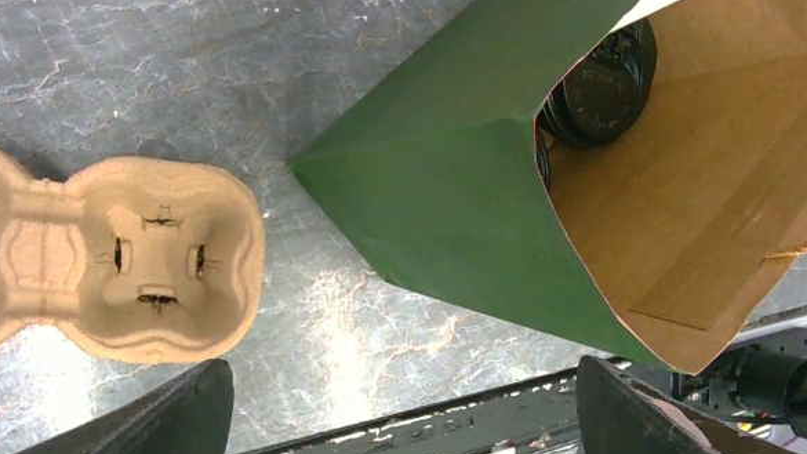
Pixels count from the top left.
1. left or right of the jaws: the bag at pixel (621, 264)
The bag at pixel (621, 264)? right.
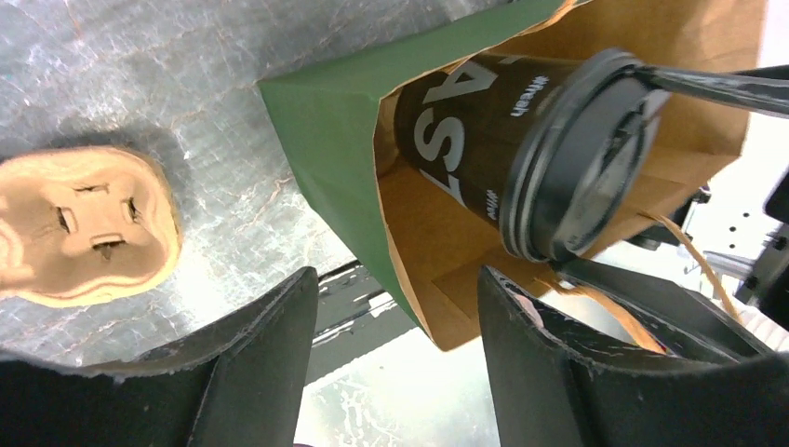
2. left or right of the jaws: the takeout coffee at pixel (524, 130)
The takeout coffee at pixel (524, 130)? right.
